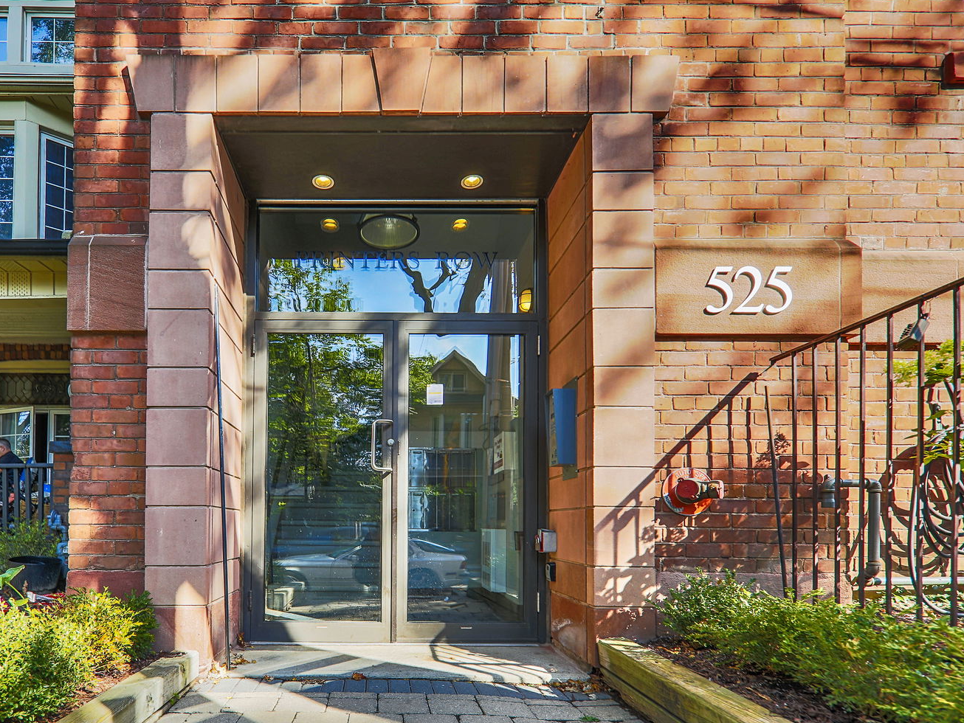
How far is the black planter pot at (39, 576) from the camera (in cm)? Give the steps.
Edge pixels: (8, 565), (62, 565)
Actual size ≈ 34.1 cm
Apparent size = 62 - 8 = 54 px
Focal length ≈ 740 px
Depth = focal length × actual size / apparent size = 740 × 34.1 / 54 = 467.3 cm
